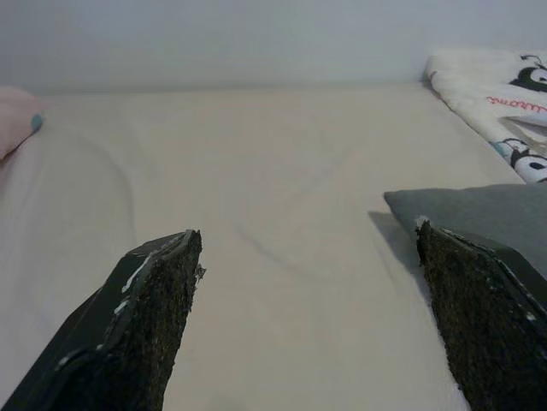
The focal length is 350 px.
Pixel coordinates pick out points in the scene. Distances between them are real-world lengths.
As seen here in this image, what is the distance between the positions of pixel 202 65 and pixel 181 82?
0.072m

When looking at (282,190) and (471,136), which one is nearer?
(282,190)

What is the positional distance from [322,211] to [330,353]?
227 mm

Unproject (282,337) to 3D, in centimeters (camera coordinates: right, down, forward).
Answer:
(0.8, 14.8, 39.3)

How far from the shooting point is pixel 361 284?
451 mm

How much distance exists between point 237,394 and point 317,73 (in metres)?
0.798

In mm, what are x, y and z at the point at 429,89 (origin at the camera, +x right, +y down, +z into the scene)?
(399, -301, 905)

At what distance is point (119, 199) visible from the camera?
56.7cm

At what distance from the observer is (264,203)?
564 mm

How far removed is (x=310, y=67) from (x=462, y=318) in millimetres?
913

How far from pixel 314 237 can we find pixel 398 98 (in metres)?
0.536

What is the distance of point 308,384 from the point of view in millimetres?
357

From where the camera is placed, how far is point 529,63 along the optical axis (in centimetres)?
91.8

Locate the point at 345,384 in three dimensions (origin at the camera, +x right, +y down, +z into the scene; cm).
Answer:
(7.2, 18.2, 35.8)

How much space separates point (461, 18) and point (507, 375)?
3.461 ft

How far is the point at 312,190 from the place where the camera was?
0.590m

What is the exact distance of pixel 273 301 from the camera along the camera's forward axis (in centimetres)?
42.7

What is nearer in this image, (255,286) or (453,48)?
(255,286)

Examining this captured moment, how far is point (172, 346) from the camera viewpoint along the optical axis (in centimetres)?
8.6

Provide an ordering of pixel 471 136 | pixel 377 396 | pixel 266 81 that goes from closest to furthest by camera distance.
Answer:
pixel 377 396 < pixel 471 136 < pixel 266 81

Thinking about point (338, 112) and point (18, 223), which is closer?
point (18, 223)

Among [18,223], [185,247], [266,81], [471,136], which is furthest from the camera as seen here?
[266,81]

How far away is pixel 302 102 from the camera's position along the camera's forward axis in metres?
0.843
